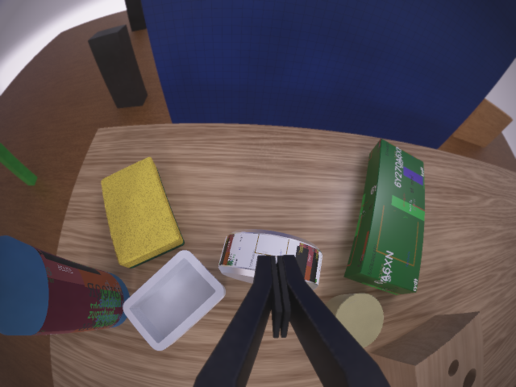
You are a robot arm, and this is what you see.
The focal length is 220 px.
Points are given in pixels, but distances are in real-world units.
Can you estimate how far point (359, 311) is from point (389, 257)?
about 0.065 metres
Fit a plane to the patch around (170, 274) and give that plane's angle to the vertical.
about 4°
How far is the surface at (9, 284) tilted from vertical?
about 25°
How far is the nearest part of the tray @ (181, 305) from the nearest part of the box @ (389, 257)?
about 0.128 metres
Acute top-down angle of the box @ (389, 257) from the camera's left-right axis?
about 67°
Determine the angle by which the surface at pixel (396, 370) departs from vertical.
about 0°
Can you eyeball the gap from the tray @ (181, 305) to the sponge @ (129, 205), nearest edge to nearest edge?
about 0.012 metres
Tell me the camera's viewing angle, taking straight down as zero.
about 27°
